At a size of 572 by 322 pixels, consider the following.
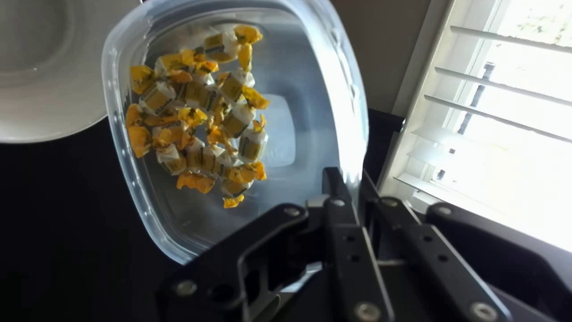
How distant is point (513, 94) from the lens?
0.672 meters

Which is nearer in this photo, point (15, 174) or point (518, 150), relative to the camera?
point (15, 174)

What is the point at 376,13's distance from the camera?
2.295 ft

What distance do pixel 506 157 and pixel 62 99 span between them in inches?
31.28

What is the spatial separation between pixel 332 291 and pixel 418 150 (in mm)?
775

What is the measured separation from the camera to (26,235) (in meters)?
0.341

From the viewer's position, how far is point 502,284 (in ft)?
0.338

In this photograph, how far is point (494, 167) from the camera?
72.8 centimetres

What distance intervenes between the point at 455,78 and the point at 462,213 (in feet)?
2.258

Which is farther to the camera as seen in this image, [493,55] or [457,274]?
[493,55]

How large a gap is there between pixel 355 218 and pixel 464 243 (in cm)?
3.8

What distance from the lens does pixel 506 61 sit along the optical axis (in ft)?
2.174

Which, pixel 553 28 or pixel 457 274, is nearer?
pixel 457 274

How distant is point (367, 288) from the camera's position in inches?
2.95

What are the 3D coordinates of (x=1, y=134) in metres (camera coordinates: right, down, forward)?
(-0.197, -0.019, 0.226)

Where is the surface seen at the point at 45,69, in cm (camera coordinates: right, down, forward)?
(-21.3, -8.1, 28.8)

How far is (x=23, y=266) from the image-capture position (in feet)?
1.155
